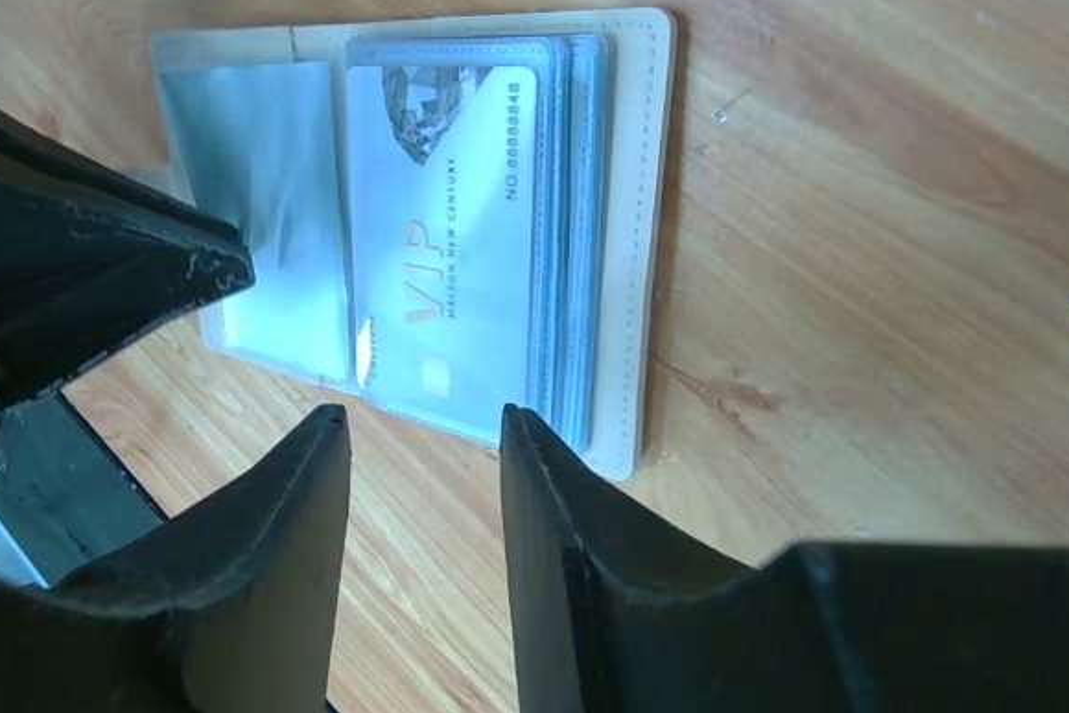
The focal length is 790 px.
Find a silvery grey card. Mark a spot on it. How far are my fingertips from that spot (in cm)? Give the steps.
Where the fingertips would meet: at (391, 423), depth ≈ 14.9 cm
Silvery grey card: at (439, 115), depth ≈ 17.9 cm
Ahead = object depth − fingertip depth = 17.9 − 14.9 = 3.0 cm
Right of the fingertips ≈ 1.0 cm
Down from the fingertips ≈ -6.6 cm
Distance = √(ahead² + right² + down²) = √(3.0² + 1.0² + (-6.6)²) = 7.3 cm
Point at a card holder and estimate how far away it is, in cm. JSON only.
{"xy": [618, 41], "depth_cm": 16.3}
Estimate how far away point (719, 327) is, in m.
0.169
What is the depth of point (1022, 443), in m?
0.142
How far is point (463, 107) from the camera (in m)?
0.175
